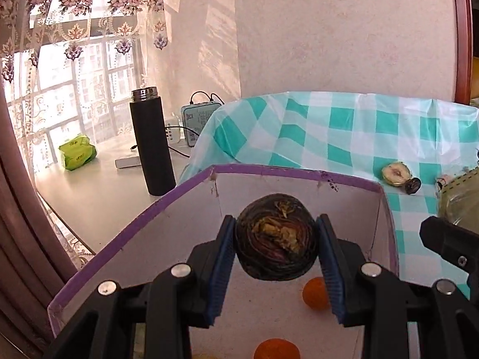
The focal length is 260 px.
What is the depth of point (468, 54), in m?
0.693
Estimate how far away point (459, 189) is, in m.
0.118
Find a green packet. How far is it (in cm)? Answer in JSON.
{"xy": [78, 156], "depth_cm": 64.7}
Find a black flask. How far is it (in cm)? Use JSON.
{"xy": [153, 139], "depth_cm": 45.5}
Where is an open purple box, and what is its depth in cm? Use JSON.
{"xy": [278, 174], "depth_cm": 35.5}
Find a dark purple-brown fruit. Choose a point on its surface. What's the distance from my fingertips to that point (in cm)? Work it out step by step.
Where the fingertips would meet: at (277, 226), depth ≈ 13.1 cm
Dark purple-brown fruit: at (276, 243), depth ≈ 10.3 cm
Ahead = object depth - fingertip depth = 10.3 - 13.1 = -2.8 cm
Right of the fingertips ≈ 0.0 cm
Down from the fingertips ≈ 0.0 cm
Total distance = √(ahead² + right² + down²) = √((-2.8)² + 0.0² + 0.0²) = 2.8 cm
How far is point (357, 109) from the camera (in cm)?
59.7
